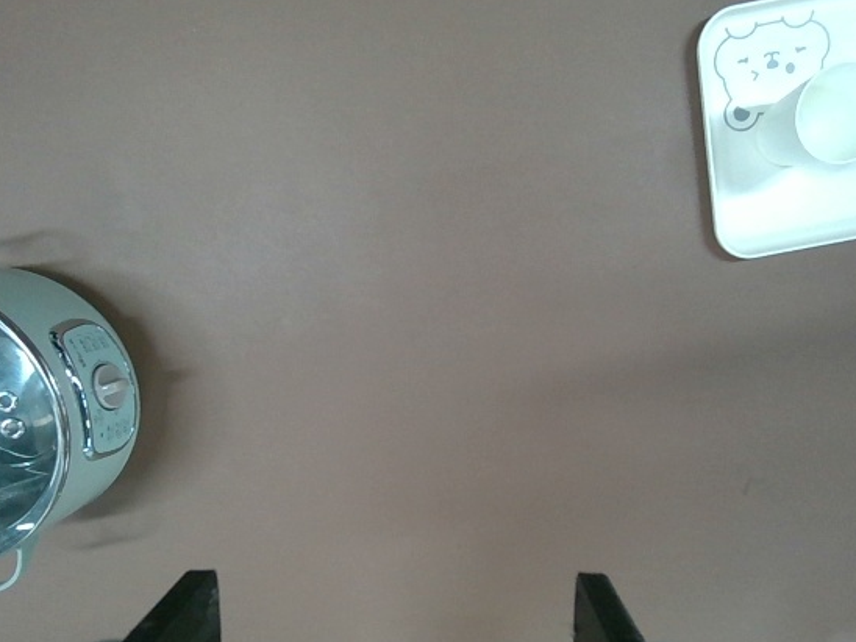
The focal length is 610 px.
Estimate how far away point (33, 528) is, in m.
0.493
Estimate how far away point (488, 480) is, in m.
0.624
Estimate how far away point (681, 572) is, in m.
0.641
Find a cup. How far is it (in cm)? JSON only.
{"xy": [838, 116], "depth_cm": 49.9}
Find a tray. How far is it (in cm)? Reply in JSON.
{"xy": [761, 49], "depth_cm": 54.1}
